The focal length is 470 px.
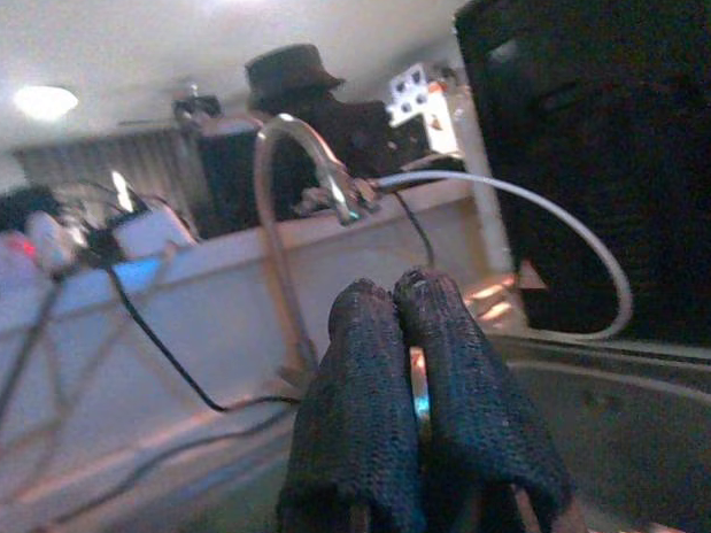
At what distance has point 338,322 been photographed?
86mm

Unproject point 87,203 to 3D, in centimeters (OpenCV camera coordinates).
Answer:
(-31.1, -7.2, 53.8)

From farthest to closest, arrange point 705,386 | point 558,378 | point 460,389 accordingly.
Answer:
point 558,378, point 705,386, point 460,389

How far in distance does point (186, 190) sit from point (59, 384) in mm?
350

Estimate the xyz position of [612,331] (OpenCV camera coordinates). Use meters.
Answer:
(0.288, 0.073, 0.514)

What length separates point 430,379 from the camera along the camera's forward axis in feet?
0.219

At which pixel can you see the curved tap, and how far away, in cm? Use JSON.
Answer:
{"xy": [267, 183], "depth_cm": 51.2}

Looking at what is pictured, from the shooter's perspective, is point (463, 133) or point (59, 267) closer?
point (59, 267)

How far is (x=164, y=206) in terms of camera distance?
0.492 meters

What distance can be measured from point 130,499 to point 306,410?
1.648 feet

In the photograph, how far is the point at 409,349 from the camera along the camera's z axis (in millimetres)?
75

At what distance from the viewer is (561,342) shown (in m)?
0.580

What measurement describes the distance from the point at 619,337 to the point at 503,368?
1.827 ft

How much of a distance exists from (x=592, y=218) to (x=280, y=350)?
397mm

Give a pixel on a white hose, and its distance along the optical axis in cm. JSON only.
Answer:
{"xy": [561, 213], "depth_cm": 44.0}

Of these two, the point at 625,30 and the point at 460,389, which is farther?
the point at 625,30

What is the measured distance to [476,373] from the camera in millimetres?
65

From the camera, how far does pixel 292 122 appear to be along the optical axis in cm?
42.1

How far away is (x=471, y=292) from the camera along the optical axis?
76.1 cm
